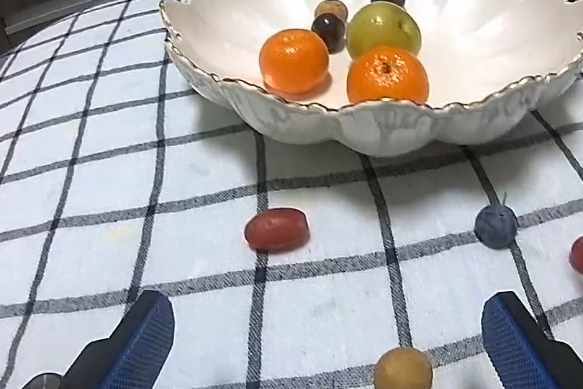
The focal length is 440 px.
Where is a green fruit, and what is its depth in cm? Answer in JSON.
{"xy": [381, 23], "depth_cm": 25.8}
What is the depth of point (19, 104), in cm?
30.2
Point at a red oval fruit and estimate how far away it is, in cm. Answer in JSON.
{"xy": [281, 227], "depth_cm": 19.9}
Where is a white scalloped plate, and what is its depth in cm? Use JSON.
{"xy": [505, 39], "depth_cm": 30.7}
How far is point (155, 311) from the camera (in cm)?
10.0
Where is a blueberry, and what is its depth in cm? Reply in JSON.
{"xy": [497, 225], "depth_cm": 19.3}
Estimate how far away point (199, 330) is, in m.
0.175
